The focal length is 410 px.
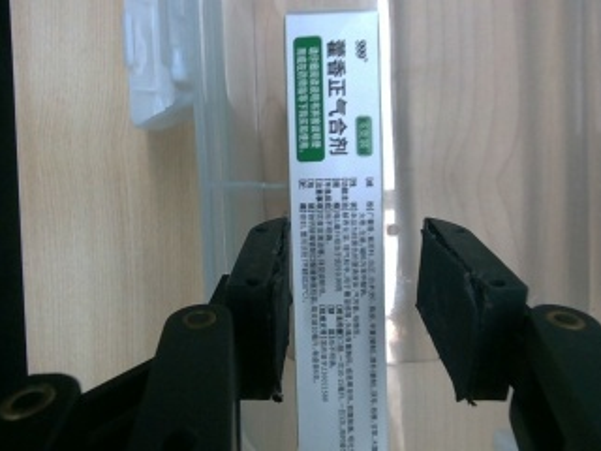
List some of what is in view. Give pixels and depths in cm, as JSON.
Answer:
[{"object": "medicine box", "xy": [339, 188], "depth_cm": 12.0}]

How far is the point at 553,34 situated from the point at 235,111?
0.174 meters

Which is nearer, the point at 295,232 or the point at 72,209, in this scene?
the point at 295,232

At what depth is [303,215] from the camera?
0.396ft

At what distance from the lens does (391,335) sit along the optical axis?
0.218m

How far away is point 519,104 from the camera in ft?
0.696

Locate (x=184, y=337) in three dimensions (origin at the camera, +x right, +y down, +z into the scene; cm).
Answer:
(-1.8, 1.8, 6.6)

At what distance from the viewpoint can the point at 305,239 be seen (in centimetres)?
12.1

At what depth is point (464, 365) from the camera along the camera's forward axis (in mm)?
77

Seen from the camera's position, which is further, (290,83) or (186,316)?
(290,83)

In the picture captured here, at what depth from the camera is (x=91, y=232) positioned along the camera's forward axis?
21.7cm

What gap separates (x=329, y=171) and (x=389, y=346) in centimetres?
13.4

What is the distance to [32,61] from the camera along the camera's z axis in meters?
0.213

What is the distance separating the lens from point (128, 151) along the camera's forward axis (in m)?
0.215

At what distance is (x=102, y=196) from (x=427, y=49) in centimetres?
18.6

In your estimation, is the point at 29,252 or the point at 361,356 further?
the point at 29,252

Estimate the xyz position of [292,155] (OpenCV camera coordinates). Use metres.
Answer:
(-0.002, -0.021, 0.121)

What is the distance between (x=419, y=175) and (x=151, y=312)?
0.159 m
